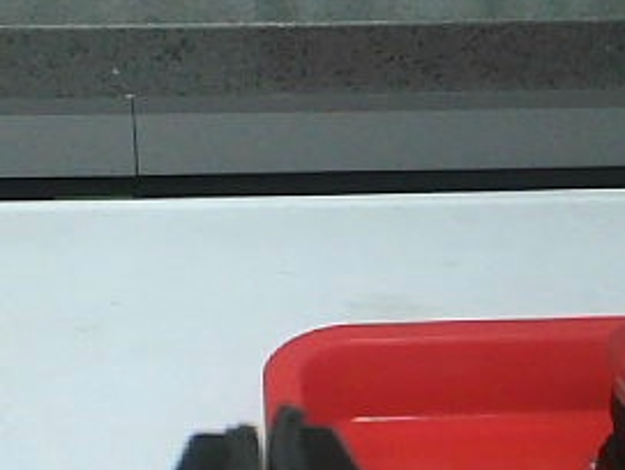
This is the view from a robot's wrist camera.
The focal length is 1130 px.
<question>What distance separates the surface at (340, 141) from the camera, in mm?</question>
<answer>As far as I can tell, the surface at (340, 141) is 618 millimeters from the camera.</answer>
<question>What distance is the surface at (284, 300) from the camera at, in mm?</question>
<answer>The range from the camera to the surface at (284, 300) is 522 millimeters.</answer>
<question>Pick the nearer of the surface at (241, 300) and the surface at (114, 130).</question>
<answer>Out of the surface at (241, 300) and the surface at (114, 130), closest to the camera is the surface at (241, 300).</answer>
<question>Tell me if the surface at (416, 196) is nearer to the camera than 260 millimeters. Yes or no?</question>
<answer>no</answer>
